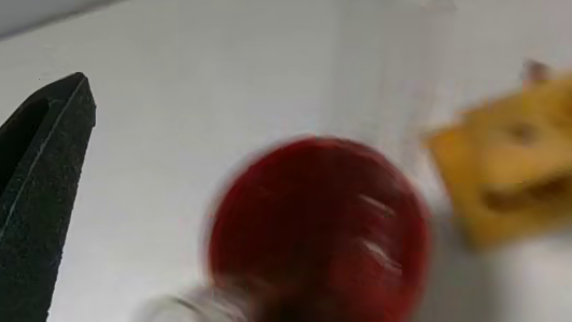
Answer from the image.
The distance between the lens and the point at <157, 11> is 16.7 in.
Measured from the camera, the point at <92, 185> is 15.0 in away.
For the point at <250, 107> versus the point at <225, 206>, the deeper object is the point at <250, 107>.
